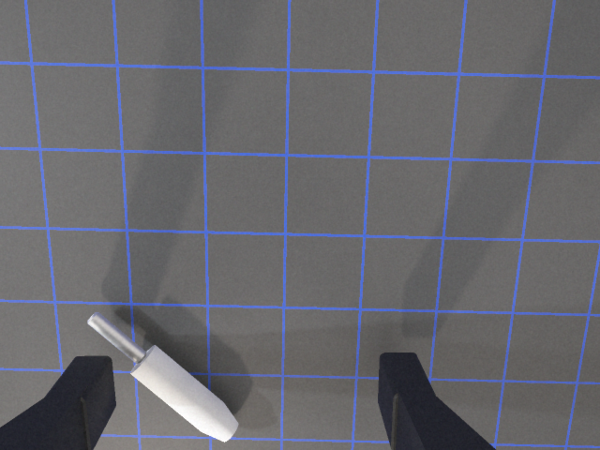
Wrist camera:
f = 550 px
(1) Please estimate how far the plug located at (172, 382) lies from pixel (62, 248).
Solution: ~1.8 inches
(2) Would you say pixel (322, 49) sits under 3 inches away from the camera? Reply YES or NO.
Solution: NO
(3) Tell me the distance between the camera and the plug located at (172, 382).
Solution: ~5.8 inches
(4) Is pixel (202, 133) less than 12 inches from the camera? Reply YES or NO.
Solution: YES
